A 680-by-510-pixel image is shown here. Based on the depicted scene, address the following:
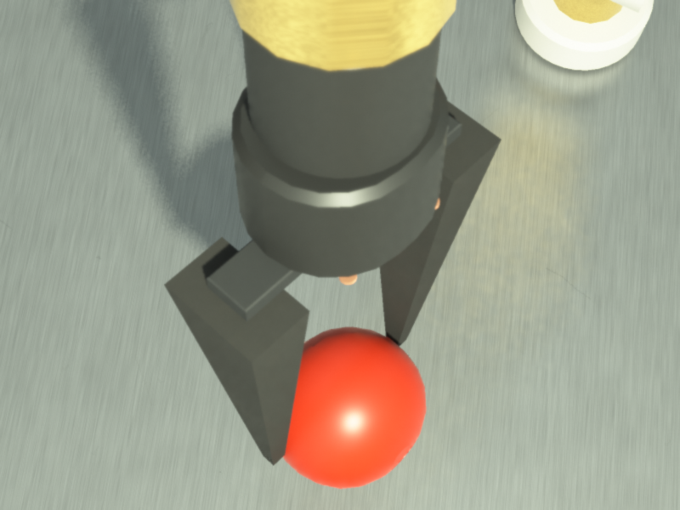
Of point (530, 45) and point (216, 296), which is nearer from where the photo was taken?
point (216, 296)

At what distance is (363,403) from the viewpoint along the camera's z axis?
1.399ft

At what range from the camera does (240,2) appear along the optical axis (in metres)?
0.261

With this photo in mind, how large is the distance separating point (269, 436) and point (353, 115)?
0.513ft

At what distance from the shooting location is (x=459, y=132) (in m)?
0.364

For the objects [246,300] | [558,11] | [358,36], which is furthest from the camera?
[558,11]

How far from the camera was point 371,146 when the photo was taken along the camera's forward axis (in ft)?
0.953

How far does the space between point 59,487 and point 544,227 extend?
0.350m

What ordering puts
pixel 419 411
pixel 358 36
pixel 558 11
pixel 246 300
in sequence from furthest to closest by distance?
pixel 558 11 → pixel 419 411 → pixel 246 300 → pixel 358 36

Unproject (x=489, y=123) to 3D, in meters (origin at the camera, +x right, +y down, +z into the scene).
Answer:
(0.101, -0.089, 0.828)

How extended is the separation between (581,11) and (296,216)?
0.543 meters

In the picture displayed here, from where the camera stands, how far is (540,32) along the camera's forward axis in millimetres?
817

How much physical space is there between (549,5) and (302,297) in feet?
0.836

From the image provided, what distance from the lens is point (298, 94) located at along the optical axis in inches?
10.86

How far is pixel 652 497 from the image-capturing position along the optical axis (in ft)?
2.468

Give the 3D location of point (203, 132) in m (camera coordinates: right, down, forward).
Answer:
(-0.092, -0.082, 0.824)

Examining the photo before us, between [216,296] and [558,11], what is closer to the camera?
[216,296]

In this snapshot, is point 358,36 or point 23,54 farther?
point 23,54

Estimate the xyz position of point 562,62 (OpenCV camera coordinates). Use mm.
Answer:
(151, -131, 832)

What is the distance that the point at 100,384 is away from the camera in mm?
770

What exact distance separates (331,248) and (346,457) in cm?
13.3

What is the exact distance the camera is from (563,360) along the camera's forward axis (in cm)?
77.8

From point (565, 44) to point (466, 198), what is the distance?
1.505 ft
